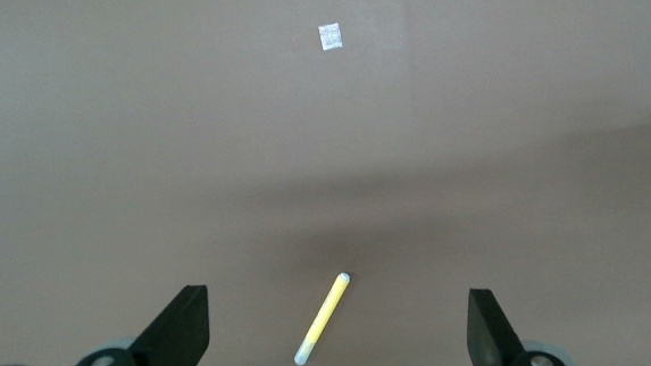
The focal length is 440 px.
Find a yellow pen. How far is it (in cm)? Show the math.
Location: (323, 317)
Edges: (297, 365), (346, 273)
Size in the image = sqrt((346 - 297)^2 + (365 - 273)^2) = 104 px
Physical size: about 13.8 cm
Depth = focal length * physical size / size in the image = 440 * 13.8 / 104 = 58.4 cm
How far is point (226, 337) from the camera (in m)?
0.569
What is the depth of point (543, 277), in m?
0.562
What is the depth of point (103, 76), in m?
0.535
